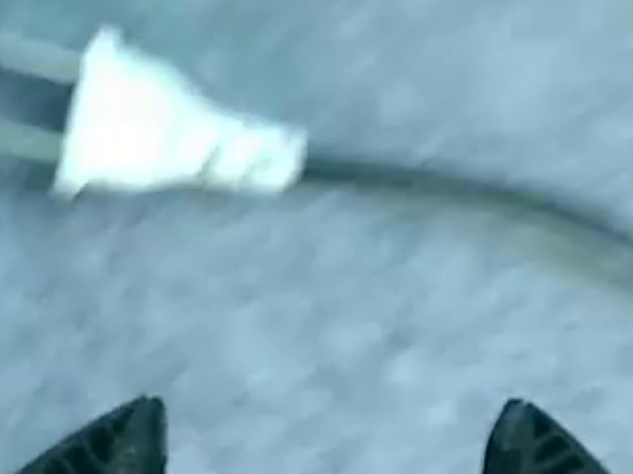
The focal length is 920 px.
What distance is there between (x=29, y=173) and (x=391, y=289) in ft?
0.220

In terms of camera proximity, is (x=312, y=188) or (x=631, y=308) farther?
(x=631, y=308)

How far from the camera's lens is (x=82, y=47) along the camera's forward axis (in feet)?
0.477

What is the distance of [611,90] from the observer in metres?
0.177

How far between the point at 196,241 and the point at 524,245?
6.3cm

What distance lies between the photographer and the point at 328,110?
0.160 m

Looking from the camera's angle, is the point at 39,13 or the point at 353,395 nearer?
the point at 39,13

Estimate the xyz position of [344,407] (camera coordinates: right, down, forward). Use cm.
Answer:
(0.5, 3.1, 16.8)

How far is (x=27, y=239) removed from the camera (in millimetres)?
146

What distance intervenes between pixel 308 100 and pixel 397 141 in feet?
0.060

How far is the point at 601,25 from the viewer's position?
0.175 m

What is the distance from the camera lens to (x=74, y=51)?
145 millimetres

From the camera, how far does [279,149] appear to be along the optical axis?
15.7cm

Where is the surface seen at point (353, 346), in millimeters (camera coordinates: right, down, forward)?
(7, 20, 167)

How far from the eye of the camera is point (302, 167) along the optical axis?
15.9 centimetres

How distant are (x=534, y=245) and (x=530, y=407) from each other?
0.059 metres
